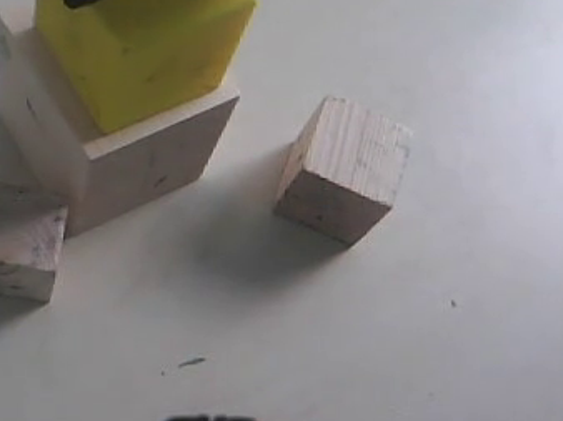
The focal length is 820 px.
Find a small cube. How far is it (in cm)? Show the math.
Position in the image: (19, 222)
Opposite edges: (6, 295), (23, 186)
Size in the image = √((23 − 6)² + (295 − 186)²) = 110 px
Physical size ≈ 5.1 cm
Depth = focal length × physical size ÷ size in the image = 820 × 5.1 ÷ 110 = 38.0 cm
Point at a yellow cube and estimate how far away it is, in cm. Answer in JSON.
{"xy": [152, 47], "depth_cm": 29.8}
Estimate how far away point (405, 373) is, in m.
0.420
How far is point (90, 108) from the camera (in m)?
0.340
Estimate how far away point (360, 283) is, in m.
0.434
